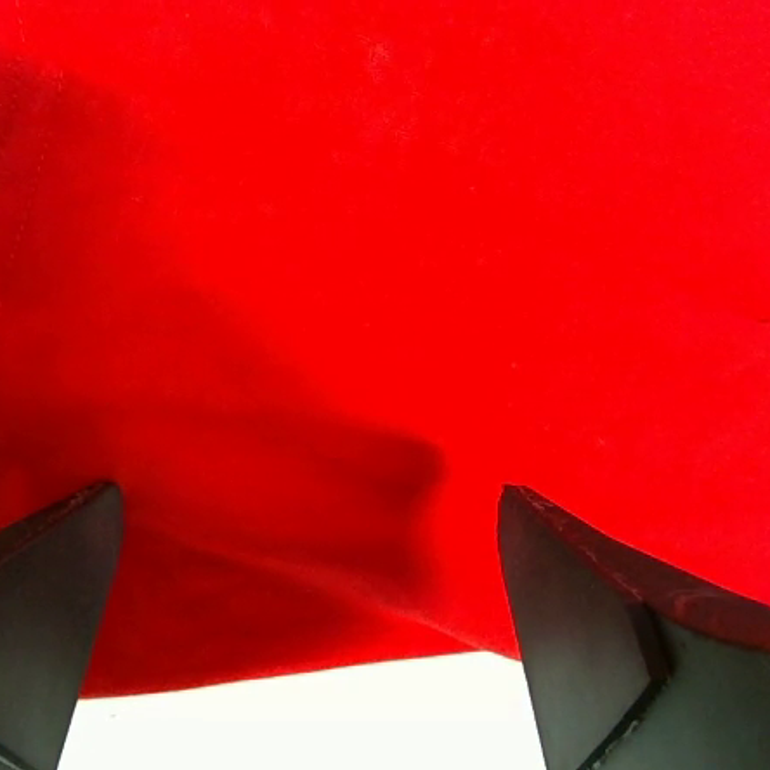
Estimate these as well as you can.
### Say the depth of the cloth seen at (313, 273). Report lengths in centimetres.
14.6

### The cloth sideways from the fingers: how far? Report lengths in centimetres. Count right as positive.
0.2

